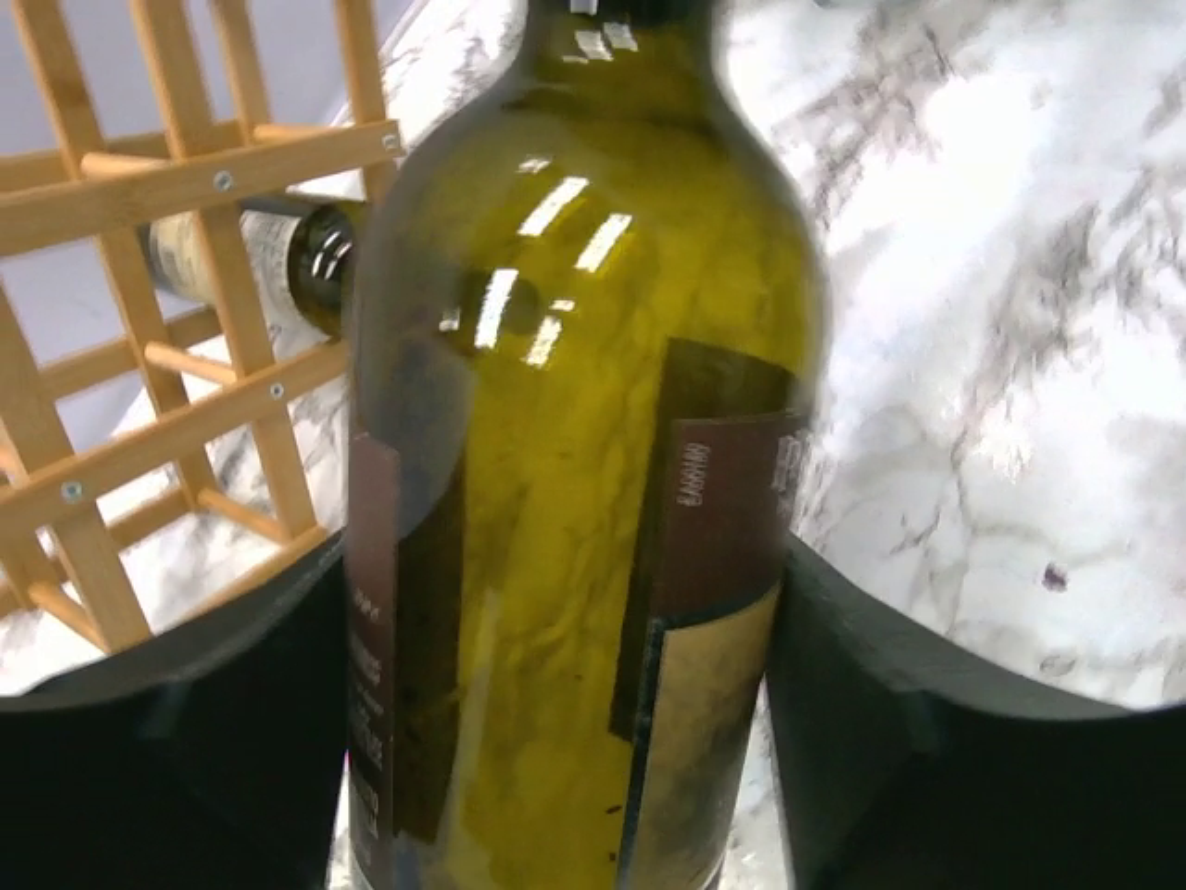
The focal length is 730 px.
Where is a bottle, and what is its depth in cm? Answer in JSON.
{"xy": [586, 329], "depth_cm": 8.1}
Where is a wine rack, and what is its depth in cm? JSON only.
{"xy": [100, 186], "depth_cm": 28.5}
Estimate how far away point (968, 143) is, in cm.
35.7
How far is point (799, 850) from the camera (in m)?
0.11
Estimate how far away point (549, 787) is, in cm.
9.7
